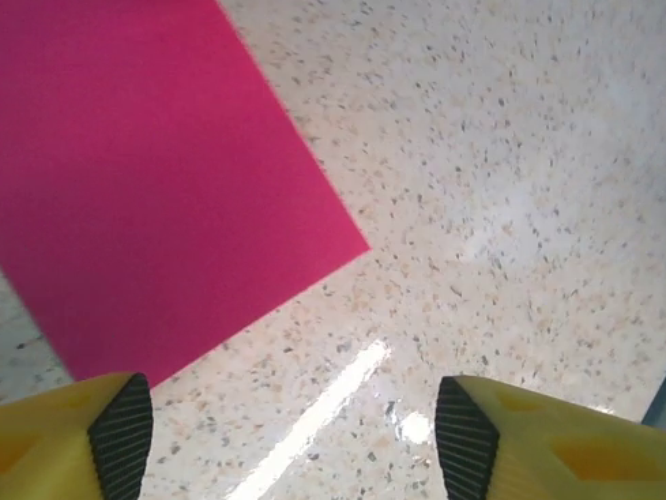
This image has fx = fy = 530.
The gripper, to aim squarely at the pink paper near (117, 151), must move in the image up.
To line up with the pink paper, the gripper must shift left.
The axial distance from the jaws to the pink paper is nine centimetres.
